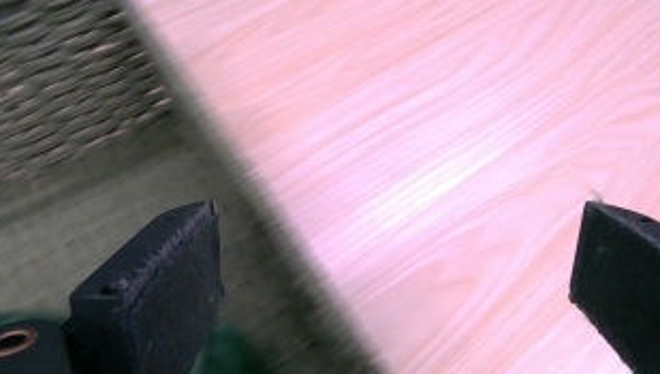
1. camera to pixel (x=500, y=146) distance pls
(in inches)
approx. 12.8 in
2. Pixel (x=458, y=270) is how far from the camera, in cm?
approx. 27.7 cm
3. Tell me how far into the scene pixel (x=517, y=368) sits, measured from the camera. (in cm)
approx. 24.7 cm
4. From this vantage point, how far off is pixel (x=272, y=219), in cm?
approx. 16.4 cm
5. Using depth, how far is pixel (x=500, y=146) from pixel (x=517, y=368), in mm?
approx. 152 mm
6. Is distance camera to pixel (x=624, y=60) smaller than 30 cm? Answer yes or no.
no
